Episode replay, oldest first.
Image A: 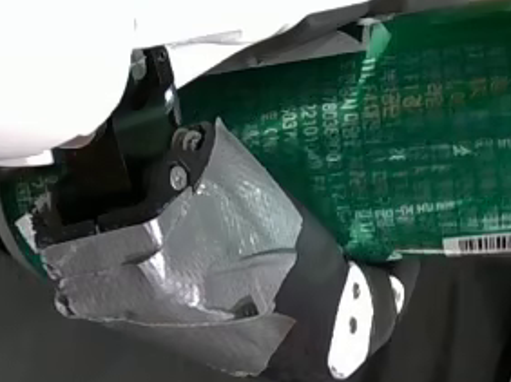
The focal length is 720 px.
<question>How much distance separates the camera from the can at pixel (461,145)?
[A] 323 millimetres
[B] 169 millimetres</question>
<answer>B</answer>
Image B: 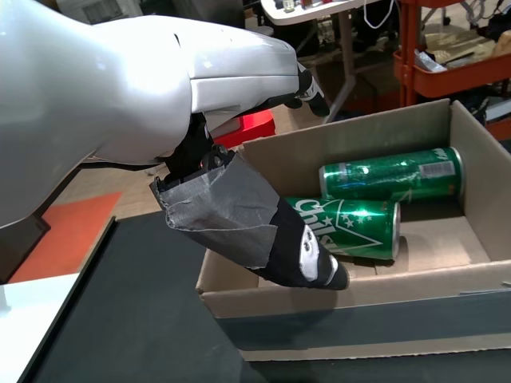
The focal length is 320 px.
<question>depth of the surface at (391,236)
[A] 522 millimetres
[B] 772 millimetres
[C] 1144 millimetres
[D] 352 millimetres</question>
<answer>D</answer>
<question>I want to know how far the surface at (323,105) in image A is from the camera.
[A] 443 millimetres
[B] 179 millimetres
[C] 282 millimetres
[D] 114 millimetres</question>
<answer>B</answer>
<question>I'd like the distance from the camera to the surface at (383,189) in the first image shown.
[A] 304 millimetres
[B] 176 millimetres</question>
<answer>B</answer>
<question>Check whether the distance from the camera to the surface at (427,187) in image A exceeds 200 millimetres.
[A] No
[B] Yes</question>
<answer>A</answer>
